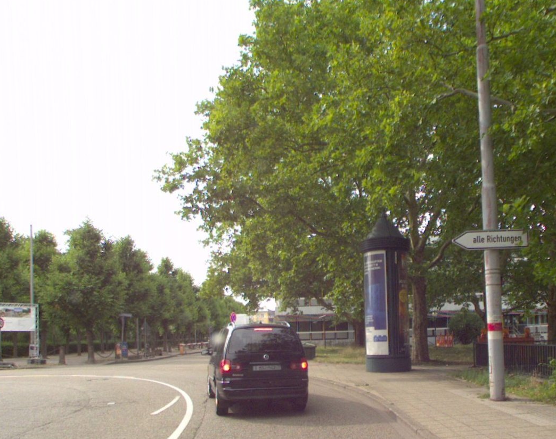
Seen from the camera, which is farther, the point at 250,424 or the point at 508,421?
the point at 250,424

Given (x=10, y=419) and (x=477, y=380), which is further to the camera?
(x=477, y=380)

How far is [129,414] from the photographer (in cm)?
981

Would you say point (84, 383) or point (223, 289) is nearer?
point (84, 383)

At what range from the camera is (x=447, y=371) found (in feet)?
51.1

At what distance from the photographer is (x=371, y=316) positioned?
16.8m

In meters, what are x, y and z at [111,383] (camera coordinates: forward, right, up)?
(17.19, -5.69, -5.52)

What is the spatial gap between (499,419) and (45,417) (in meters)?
8.36

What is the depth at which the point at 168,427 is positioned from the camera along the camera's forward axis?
26.7ft

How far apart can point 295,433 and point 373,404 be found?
3.36 m

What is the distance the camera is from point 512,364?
1408 centimetres

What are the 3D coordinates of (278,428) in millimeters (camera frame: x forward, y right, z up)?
(7837, 3, -3278)

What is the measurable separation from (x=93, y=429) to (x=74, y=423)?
1.16m

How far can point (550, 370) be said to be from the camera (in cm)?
861

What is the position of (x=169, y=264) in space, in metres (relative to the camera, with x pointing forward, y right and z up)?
(57.26, -11.78, -5.02)

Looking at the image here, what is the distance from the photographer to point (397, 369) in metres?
16.0

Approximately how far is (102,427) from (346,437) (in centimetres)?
417

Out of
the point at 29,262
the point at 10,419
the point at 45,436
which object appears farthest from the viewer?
the point at 29,262

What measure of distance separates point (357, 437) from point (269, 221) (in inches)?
542

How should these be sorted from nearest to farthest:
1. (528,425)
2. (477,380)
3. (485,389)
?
1. (528,425)
2. (485,389)
3. (477,380)

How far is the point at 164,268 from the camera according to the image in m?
57.2

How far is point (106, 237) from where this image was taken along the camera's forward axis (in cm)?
3797

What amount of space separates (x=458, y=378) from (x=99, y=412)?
8.90 metres
